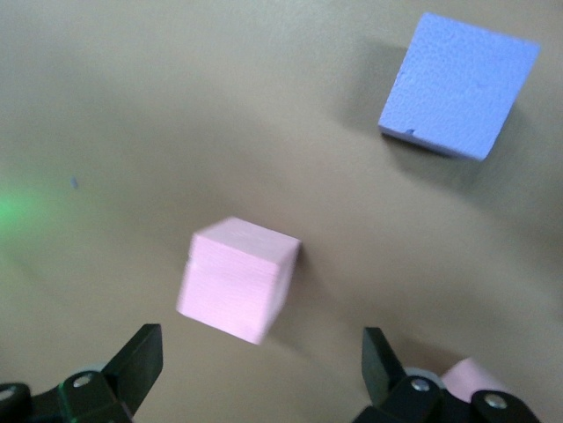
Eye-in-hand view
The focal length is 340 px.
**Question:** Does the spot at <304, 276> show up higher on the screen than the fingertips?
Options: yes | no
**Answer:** yes

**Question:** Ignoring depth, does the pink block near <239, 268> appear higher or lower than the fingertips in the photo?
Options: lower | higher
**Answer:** higher

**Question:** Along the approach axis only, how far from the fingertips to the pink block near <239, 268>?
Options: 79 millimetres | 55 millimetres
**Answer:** 55 millimetres

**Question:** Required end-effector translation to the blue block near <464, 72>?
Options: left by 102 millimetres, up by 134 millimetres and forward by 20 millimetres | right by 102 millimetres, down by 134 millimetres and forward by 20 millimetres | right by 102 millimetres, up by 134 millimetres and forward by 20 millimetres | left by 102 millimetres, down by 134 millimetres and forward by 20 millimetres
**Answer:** right by 102 millimetres, up by 134 millimetres and forward by 20 millimetres

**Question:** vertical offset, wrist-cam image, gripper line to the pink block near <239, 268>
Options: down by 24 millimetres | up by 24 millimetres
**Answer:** up by 24 millimetres

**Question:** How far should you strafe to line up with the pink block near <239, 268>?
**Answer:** left by 18 millimetres

